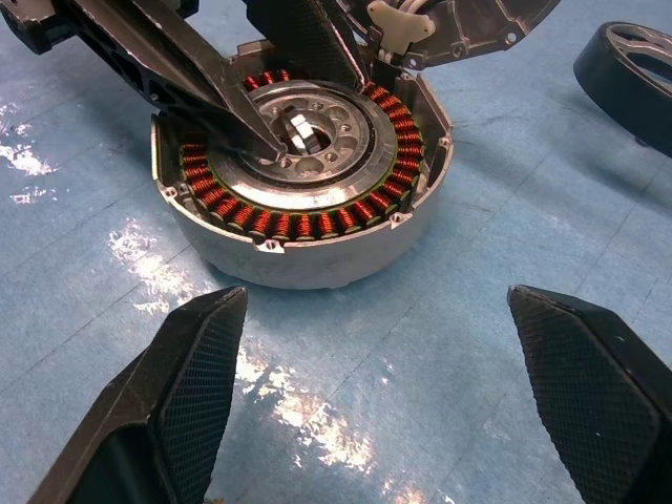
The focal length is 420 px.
**Question:** Of the spot at (628, 376) and the spot at (214, 104), which sits deeper in the scene?
**Answer:** spot at (214, 104)

**Question:** Of the spot at (579, 249) and the motor housing seen at (305, 198), which sits deeper in the scene?
**Answer:** spot at (579, 249)

**Question:** Of the spot at (528, 97) and the spot at (286, 216), which sits deeper in the scene?
**Answer:** spot at (528, 97)

**Question:** Estimate, in the real 3D scene, the distance from the spot at (331, 386) to the motor housing seen at (305, 198). [inches] Number only.
**Answer:** 2.2

